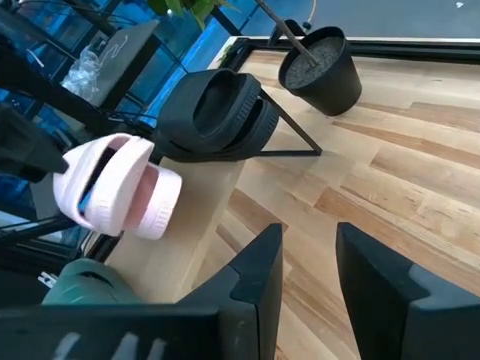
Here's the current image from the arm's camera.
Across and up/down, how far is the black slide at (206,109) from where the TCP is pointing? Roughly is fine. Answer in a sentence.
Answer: Before approaching the black slide at (206,109), the arm must first move 0.09 m left and 0.01 m up.
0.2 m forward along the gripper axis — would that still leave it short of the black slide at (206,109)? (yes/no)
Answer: yes
